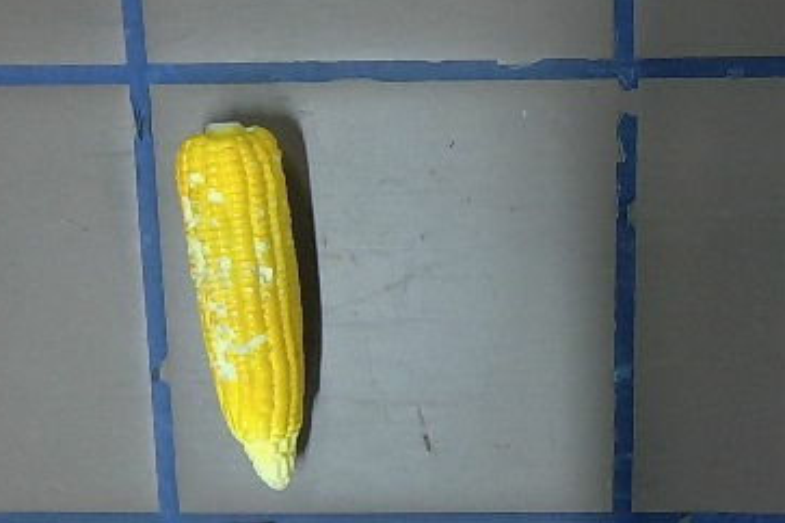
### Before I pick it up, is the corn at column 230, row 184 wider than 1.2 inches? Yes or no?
yes

